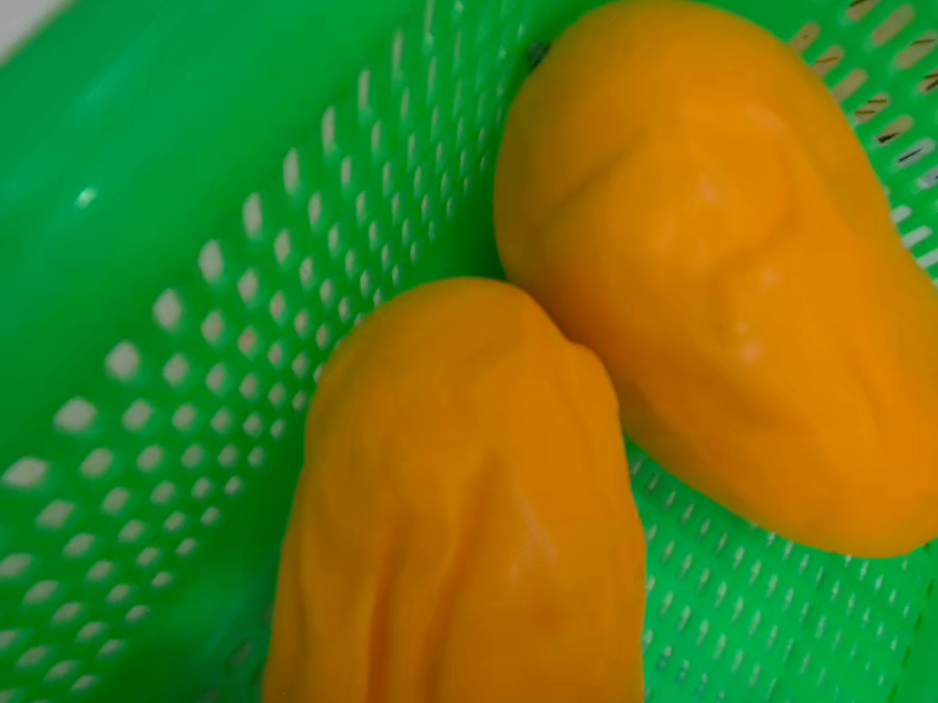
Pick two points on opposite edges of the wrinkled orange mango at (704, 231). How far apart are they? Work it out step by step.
Physical size: about 13.1 cm
Edge pixels: (558, 39), (935, 536)
Apparent size = sqrt((935 - 558)^2 + (536 - 39)^2) = 624 px
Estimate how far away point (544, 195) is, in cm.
11.8
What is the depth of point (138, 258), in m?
0.07
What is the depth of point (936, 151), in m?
0.13
